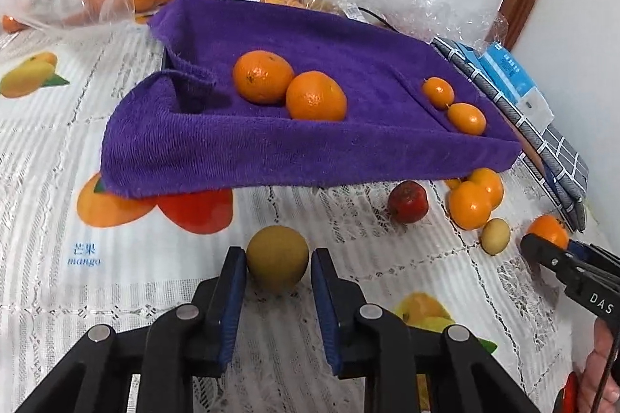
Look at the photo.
Prompt: Is it true that the small red fruit seen at (408, 205) is anywhere but the left half of the image?
Response: Yes.

Prompt: If a robot asked for the item further right, in the camera's view, chose wrongly, which did it take, the small red fruit seen at (408, 205) or the orange seen at (312, 96)?
Response: The orange.

Prompt: With two side-by-side cameras at this spot, which would have the bigger pixel offset between views: the orange seen at (312, 96) or the brownish-green round fruit seen at (278, 252)?
Response: The brownish-green round fruit.

